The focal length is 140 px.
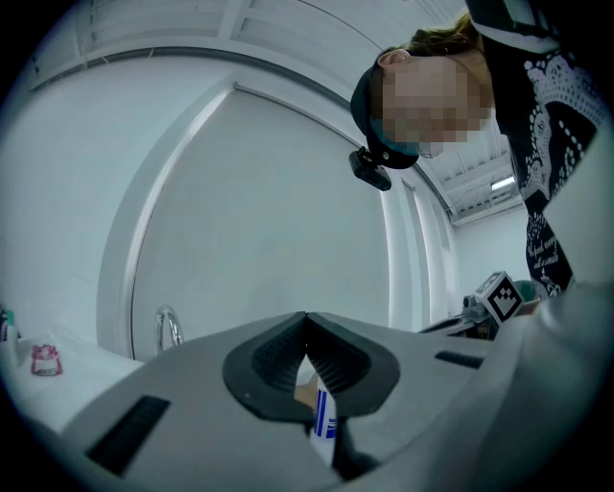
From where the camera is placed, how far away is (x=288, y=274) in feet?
2.280

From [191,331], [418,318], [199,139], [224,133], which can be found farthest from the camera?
[418,318]

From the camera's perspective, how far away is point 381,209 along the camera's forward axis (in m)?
1.290

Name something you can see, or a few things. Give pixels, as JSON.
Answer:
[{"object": "bottle", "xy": [325, 424]}]

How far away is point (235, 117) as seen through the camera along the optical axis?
0.733m

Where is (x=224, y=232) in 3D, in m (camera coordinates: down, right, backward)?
(-0.060, -0.372, -0.589)

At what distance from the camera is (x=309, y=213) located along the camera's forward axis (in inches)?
33.13

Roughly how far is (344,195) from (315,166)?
1.008ft

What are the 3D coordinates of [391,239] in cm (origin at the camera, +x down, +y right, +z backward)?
(-5.2, 75.7, -119.8)

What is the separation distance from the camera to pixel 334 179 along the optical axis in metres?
1.036

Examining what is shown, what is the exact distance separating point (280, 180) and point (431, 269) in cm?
217.0

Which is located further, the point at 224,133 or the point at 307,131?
the point at 307,131

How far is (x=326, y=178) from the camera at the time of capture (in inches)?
39.24

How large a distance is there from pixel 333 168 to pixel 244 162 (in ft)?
2.236

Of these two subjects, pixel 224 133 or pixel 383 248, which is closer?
pixel 224 133

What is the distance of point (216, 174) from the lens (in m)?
0.616

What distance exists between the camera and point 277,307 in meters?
0.634

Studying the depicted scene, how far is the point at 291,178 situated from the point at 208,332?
2.961 feet
